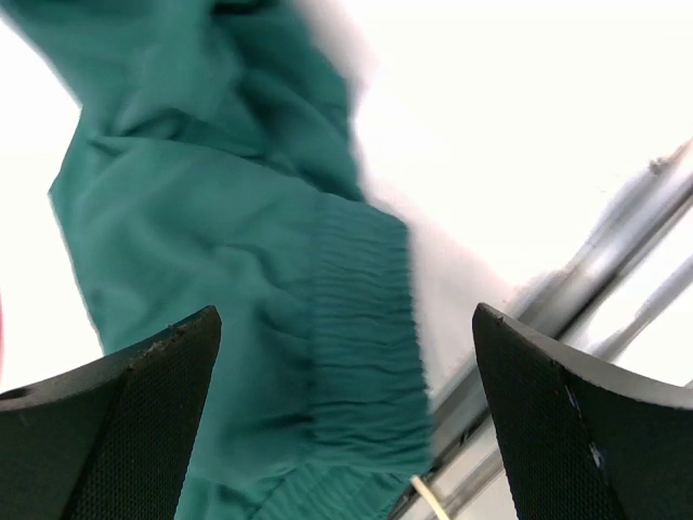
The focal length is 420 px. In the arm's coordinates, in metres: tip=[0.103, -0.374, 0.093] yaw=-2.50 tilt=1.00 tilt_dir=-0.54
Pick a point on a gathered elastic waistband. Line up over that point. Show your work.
Gathered elastic waistband: at (362, 326)
Going straight down, the gripper lands at: (400, 303)
Gap right in the image ≈ -0.011 m
Gap up in the image ≈ -0.009 m
Image right, in the arm's axes = (cos(yaw), sin(yaw)) = (cos(-2.50), sin(-2.50)) = (-0.801, -0.598)
Image up, in the arm's axes = (-sin(yaw), cos(yaw)) = (0.598, -0.801)
Move = gap right × image right + gap up × image up = -0.011 × (-0.801, -0.598) + (-0.009) × (0.598, -0.801) = (0.003, 0.014) m
New position = tip + move = (0.103, -0.374) + (0.003, 0.014) = (0.106, -0.360) m
Distance to move = √(0.003² + 0.014²) = 0.014 m
Lined up to begin with (within 0.02 m)? 0.014 < 0.02, so yes
